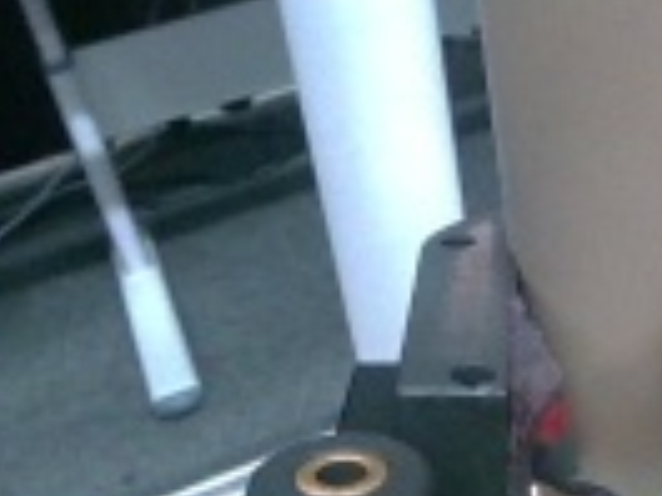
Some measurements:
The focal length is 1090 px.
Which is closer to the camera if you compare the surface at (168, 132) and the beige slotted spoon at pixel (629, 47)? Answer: the beige slotted spoon at pixel (629, 47)
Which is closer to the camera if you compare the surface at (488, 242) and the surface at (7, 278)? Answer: the surface at (488, 242)
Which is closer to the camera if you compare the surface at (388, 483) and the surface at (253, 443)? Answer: the surface at (388, 483)
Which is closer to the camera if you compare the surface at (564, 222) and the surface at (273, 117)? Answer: the surface at (564, 222)
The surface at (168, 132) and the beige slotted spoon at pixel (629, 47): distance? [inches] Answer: approximately 83.5 inches
